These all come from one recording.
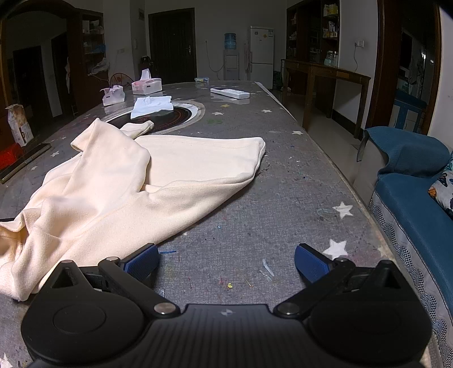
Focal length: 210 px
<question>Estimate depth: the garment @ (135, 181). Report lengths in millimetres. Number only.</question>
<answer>192</answer>
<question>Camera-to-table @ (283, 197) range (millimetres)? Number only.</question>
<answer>207</answer>
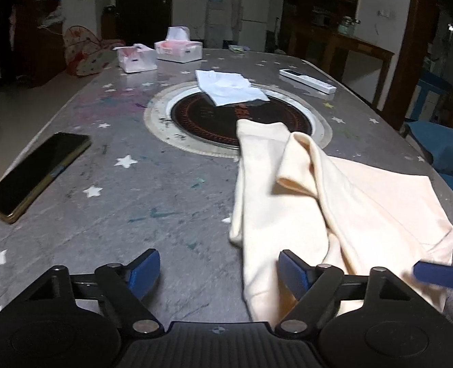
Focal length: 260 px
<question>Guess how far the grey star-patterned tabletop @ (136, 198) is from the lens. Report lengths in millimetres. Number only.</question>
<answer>238</answer>
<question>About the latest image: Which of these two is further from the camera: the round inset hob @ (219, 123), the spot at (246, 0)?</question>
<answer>spot at (246, 0)</answer>
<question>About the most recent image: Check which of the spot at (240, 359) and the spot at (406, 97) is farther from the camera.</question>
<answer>spot at (406, 97)</answer>
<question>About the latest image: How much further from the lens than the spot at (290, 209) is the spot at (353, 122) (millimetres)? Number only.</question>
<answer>244</answer>
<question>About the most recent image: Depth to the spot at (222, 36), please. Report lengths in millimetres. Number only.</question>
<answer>4040</answer>
